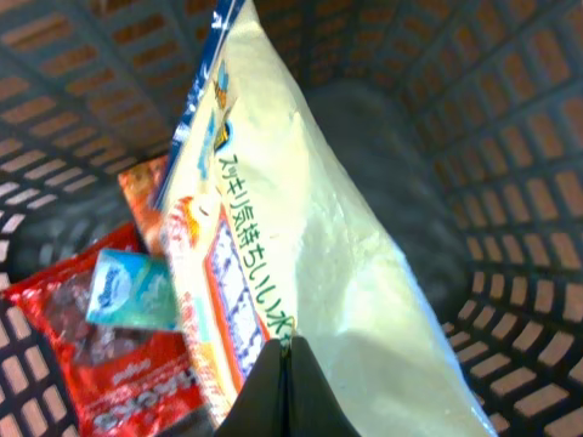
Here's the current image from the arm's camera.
1. Are the camera and the point at x=577, y=389 less than 20 in apart?
yep
2. i need the depth for the point at x=286, y=299
In inches, please.
In camera coordinates, the point at x=286, y=299 has a depth of 4.1 in.
3. does the point at x=566, y=268 exceed 4.7 in in distance from the camera
yep
4. Tell which is farther away: the point at x=424, y=276 or the point at x=174, y=321.
Between the point at x=424, y=276 and the point at x=174, y=321, the greater distance from the camera belongs to the point at x=424, y=276.
5. Estimate the distance between the camera and the point at x=560, y=208. In inches, please.
The camera is separated from the point at x=560, y=208 by 8.6 in.
6. How much distance lies between the point at x=560, y=208 and the point at x=566, y=268, point to point? In inches, please.
The distance separating the point at x=560, y=208 and the point at x=566, y=268 is roughly 1.6 in.
7. For this image, determine the depth of the point at x=516, y=141. In inches, please.
From the look of it, the point at x=516, y=141 is 9.1 in from the camera.
8. Find the real distance, not the image one, between the point at x=516, y=141 and the point at x=424, y=276. In inches, please.
Measured in 3D, the distance from the point at x=516, y=141 to the point at x=424, y=276 is 5.8 in.
